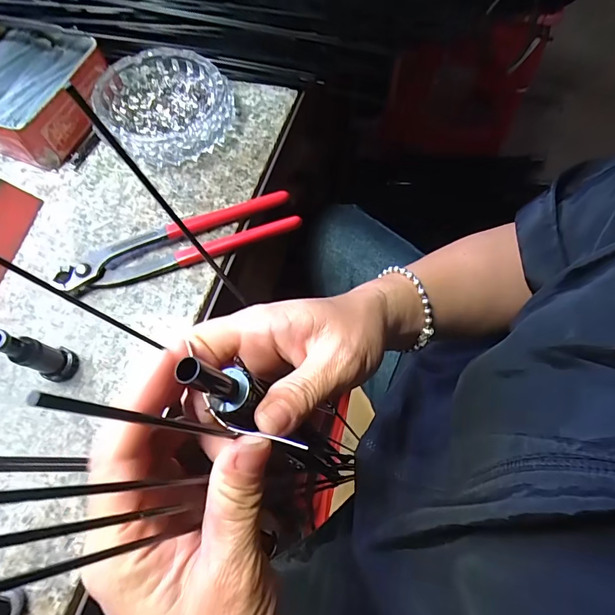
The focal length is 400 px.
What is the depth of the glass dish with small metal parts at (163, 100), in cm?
37.0
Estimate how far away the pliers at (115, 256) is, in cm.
33.4
